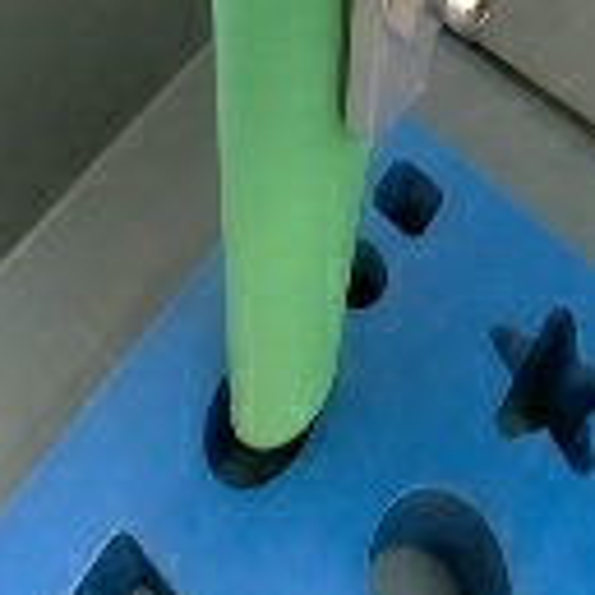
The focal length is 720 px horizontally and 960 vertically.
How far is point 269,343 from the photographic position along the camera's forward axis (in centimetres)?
18.1

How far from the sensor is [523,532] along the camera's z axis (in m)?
0.230

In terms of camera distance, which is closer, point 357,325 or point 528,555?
point 528,555

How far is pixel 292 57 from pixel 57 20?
0.690 feet

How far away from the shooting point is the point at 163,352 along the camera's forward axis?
24.6 cm

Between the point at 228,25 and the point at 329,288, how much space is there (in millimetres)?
64

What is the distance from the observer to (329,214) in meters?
0.151

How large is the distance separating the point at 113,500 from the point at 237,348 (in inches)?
2.61

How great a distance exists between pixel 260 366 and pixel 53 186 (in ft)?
0.566

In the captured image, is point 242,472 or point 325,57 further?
point 242,472

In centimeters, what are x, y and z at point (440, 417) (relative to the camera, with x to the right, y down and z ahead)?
(4.7, 2.9, 24.3)

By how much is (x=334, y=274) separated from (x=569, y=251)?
0.136m

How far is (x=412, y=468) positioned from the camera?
0.236 meters

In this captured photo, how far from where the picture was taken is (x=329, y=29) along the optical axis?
0.117 m

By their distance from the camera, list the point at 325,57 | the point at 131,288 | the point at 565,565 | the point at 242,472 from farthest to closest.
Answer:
1. the point at 131,288
2. the point at 242,472
3. the point at 565,565
4. the point at 325,57

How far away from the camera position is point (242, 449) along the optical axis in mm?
279

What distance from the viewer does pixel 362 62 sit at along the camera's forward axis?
0.118 m

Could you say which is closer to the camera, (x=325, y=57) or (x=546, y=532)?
(x=325, y=57)

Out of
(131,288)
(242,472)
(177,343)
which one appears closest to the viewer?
(177,343)

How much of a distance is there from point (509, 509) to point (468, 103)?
177 millimetres

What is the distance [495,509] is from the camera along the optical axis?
0.762ft

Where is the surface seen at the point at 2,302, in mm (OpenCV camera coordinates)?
(-126, 1, 306)

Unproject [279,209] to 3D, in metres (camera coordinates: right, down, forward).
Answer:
(-0.004, -0.014, 0.146)
